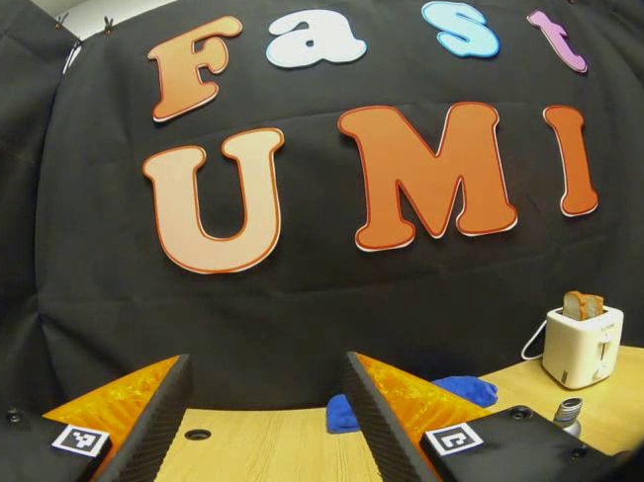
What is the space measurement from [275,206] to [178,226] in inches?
8.16

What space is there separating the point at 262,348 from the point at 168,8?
1.13 m

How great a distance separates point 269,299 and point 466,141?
548 millimetres

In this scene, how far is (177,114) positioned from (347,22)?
0.52 metres

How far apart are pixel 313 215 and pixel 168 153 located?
0.35m

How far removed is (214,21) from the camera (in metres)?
0.62

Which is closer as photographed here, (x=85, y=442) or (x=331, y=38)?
(x=85, y=442)

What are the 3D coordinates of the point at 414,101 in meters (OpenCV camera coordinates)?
(0.214, -0.336, 0.607)

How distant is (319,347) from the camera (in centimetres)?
61.5

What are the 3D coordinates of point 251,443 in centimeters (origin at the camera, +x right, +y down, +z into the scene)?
(-10.7, 43.8, 47.1)

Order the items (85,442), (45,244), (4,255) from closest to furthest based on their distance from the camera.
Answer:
1. (85,442)
2. (4,255)
3. (45,244)

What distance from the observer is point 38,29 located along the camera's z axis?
1.391 ft

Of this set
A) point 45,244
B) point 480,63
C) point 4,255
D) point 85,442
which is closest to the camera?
point 85,442

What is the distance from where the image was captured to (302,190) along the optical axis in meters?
0.60

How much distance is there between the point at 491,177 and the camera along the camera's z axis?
0.58 meters

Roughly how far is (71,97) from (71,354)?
79.0 centimetres

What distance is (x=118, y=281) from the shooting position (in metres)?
0.57

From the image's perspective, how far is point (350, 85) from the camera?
2.016 feet

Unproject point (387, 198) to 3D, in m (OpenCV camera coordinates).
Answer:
(0.128, -0.092, 0.599)

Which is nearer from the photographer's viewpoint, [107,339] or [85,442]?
[85,442]

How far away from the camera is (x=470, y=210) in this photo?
0.59 m

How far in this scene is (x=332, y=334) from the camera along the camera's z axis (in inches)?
24.20

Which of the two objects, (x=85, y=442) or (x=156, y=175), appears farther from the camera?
(x=156, y=175)
